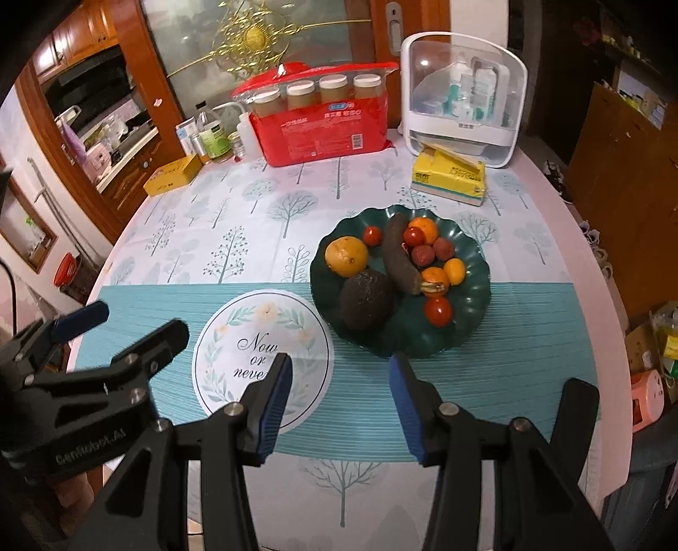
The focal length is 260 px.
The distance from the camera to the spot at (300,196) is 46.8 cm.
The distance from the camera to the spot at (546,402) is 22.5 cm.
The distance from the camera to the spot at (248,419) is 7.6 cm.
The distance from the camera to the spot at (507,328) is 28.6 cm.
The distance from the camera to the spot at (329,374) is 29.0 cm.
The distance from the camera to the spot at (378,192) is 44.7 cm.
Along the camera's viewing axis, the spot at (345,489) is 21.8 cm out.
